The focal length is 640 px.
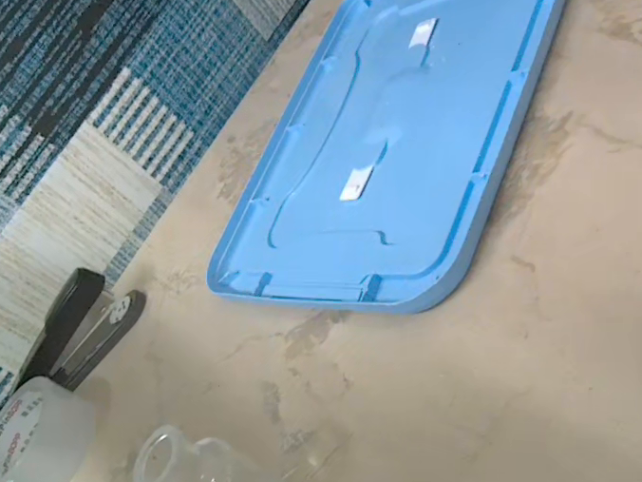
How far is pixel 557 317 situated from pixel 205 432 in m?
0.248

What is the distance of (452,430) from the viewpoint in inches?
12.19

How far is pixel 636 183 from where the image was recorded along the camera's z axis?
0.321 meters

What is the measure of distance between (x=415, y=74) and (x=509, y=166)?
0.141 meters

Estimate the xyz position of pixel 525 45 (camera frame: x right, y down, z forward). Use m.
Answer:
(0.135, -0.119, 0.433)

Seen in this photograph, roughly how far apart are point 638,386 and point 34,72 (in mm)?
620

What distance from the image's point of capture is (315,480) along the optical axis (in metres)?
0.348

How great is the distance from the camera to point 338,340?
39.8 cm

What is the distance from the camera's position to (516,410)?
11.58 inches

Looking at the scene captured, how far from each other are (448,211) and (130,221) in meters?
0.461

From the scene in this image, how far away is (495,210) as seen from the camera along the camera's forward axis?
37.4 cm

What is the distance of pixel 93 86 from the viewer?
2.286ft

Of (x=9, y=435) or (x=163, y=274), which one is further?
(x=163, y=274)

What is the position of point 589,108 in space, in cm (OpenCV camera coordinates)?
(15.2, -6.9, 37.0)

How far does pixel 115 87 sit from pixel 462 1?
38.6 centimetres

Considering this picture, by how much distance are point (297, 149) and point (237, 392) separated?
0.691 feet

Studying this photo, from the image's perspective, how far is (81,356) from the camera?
23.18 inches

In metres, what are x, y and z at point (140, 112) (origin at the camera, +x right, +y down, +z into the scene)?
(-0.202, -0.131, 0.730)

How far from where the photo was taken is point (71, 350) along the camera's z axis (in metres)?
0.589
